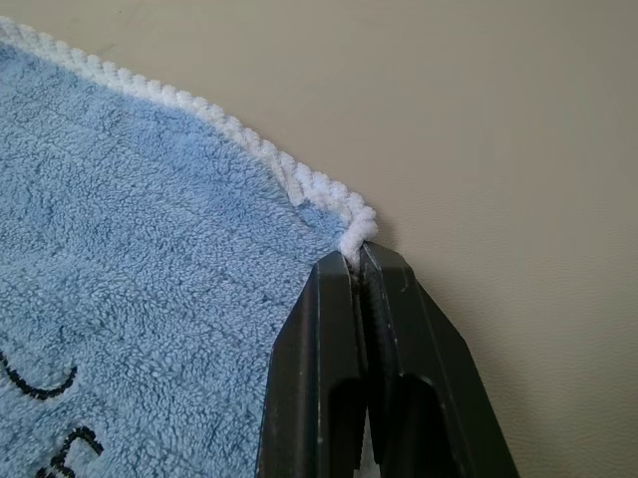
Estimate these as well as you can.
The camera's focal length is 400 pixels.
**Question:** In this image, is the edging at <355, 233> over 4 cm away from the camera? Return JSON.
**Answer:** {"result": true}

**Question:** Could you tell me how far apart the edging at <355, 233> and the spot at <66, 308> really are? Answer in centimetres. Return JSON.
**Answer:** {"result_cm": 7.3}

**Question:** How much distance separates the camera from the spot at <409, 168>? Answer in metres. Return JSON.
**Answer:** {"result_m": 0.120}

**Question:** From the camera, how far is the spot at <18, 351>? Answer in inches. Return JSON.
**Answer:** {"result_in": 3.6}

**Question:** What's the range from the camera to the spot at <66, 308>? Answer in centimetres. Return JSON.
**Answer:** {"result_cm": 9.5}

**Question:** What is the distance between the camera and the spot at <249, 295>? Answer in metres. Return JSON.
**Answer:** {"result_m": 0.096}

